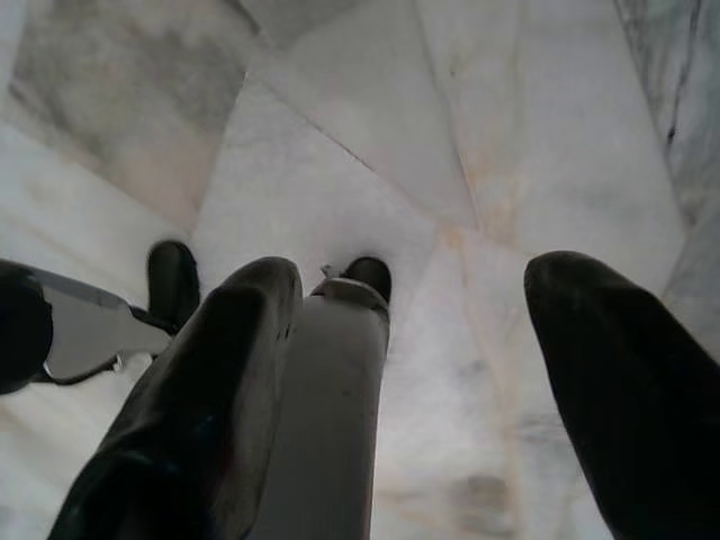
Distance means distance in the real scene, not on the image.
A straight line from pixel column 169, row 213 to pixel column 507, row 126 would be 475 mm long.
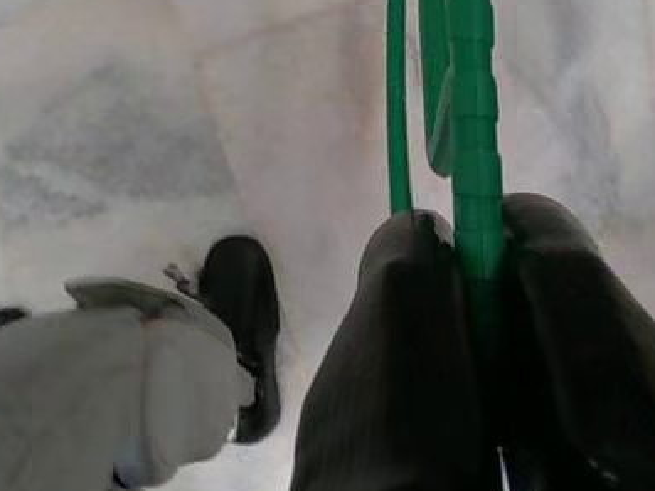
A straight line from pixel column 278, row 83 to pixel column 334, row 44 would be 65 mm long.
